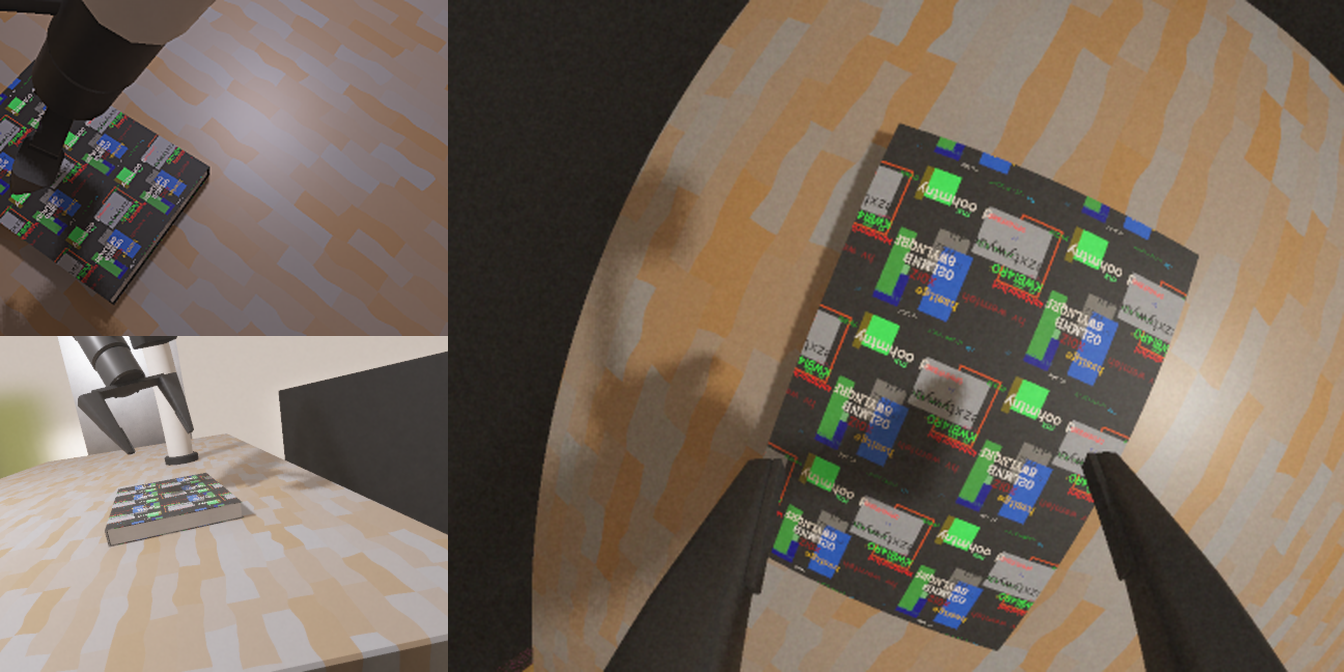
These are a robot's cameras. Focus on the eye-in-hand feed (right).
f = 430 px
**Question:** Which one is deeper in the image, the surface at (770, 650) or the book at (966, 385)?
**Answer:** the surface at (770, 650)

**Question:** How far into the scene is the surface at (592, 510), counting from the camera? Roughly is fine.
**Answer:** 24 cm

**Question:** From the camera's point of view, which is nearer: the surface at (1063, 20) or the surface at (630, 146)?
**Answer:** the surface at (1063, 20)

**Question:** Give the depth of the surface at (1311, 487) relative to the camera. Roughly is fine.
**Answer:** 17 cm

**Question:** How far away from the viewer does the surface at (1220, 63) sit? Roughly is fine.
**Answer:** 17 cm

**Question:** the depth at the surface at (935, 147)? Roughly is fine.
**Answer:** 18 cm

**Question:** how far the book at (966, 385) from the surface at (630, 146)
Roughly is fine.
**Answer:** 56 cm

